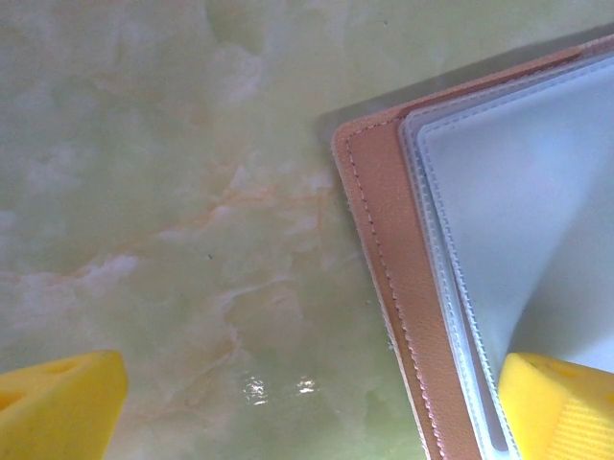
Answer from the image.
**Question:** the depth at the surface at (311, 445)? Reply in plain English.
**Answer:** The camera is 10.7 cm from the surface at (311, 445).

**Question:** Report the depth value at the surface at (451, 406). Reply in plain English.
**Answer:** Roughly 10.3 cm from the viewpoint.

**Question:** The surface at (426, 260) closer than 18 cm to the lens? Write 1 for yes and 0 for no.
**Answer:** 1

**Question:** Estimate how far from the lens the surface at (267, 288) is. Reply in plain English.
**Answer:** 10.2 cm or so.

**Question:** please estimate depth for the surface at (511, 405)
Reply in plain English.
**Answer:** Approximately 8.6 cm.

